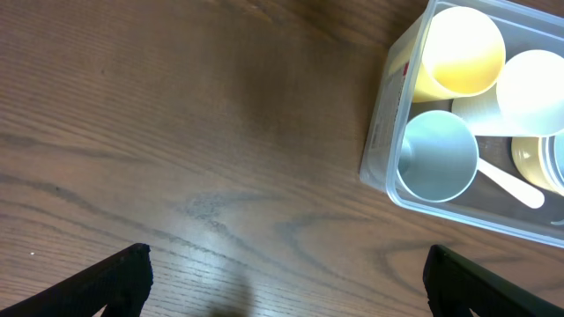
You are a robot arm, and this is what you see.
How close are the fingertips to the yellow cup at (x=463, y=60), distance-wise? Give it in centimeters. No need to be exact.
27 centimeters

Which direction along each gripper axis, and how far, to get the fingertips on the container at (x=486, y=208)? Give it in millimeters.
Right 240 millimeters, then down 128 millimeters, then forward 206 millimeters

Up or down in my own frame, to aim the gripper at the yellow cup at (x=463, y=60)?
Up

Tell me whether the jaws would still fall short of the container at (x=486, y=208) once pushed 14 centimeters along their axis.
Yes

